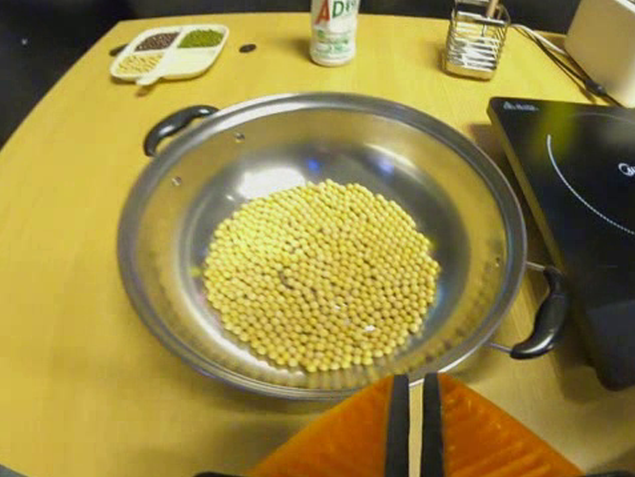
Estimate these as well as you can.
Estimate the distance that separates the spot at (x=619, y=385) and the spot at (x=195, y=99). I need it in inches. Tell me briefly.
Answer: Straight line: 21.5 inches.
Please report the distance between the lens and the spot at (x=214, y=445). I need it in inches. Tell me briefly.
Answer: About 9.6 inches from the camera.
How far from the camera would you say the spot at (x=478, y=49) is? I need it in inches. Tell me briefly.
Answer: The spot at (x=478, y=49) sits about 19.9 inches away.
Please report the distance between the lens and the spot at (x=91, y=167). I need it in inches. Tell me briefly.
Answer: The camera is 16.4 inches from the spot at (x=91, y=167).
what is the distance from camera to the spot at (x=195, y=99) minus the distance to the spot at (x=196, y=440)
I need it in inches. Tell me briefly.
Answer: That's about 10.0 inches.
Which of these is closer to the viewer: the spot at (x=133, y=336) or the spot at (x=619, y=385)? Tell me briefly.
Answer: I'd say the spot at (x=619, y=385).
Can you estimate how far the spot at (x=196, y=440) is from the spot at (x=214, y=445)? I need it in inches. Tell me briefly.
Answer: That's roughly 0.5 inches.
